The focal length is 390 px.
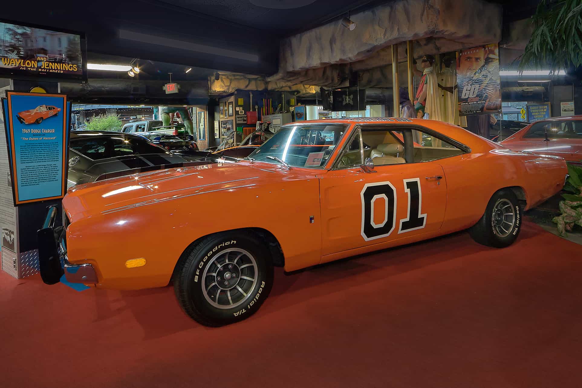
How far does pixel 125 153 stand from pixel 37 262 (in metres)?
2.13

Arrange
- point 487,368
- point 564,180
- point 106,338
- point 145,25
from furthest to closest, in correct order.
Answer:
point 145,25 → point 564,180 → point 106,338 → point 487,368

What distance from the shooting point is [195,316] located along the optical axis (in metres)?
2.44

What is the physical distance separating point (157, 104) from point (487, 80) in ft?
44.3

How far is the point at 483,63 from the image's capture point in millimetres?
7578

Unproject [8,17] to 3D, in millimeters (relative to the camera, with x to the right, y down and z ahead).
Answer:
(-3979, -2485, 5426)

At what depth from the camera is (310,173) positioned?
2.88m

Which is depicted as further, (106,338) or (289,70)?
(289,70)

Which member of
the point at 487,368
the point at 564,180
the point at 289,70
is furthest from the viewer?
the point at 289,70

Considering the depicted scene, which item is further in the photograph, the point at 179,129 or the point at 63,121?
the point at 179,129

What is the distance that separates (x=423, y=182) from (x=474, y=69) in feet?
18.5

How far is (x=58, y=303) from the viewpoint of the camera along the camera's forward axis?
9.82 ft

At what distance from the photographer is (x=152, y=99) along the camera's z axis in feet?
53.5

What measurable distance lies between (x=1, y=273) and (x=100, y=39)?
4.45 metres

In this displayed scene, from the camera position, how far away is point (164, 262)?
226cm

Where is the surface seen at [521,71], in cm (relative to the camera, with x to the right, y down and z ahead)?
(385, -205, 644)

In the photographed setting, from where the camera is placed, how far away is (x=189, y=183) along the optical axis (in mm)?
2600

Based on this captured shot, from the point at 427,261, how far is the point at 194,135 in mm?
18895

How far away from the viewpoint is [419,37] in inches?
276

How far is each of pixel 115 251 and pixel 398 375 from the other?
166cm

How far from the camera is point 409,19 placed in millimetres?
6926

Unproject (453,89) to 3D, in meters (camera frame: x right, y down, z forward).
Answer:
(3.54, -2.27, 8.41)

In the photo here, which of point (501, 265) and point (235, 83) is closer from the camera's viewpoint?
point (501, 265)
